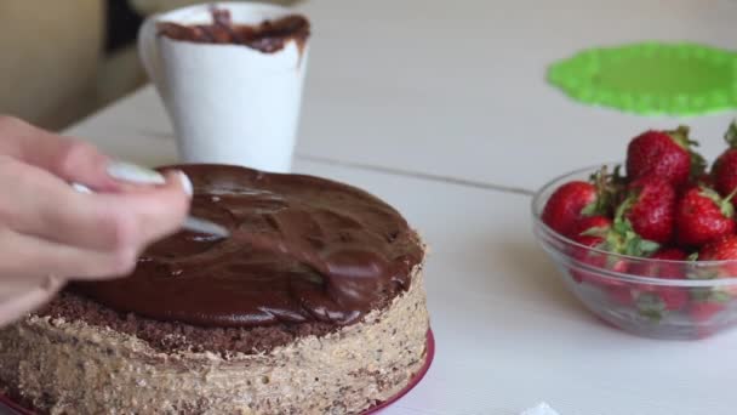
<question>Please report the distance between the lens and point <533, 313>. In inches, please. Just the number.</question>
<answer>32.0</answer>
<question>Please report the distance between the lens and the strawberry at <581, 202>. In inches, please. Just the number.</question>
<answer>31.6</answer>
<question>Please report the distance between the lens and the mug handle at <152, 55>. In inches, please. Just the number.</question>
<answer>35.7</answer>
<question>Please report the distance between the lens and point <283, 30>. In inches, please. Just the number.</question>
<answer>36.3</answer>
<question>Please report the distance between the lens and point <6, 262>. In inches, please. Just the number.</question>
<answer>22.7</answer>
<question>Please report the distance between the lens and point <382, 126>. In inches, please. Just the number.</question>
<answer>41.7</answer>
